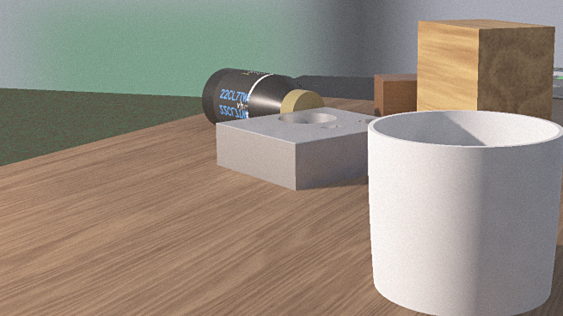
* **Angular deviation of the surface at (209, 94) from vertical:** 16°
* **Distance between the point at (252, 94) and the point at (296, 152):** 5.2 in
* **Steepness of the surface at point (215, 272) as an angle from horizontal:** 0°
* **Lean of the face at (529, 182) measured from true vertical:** 1°
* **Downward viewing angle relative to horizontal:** 13°
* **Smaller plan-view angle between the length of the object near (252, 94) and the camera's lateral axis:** 50°
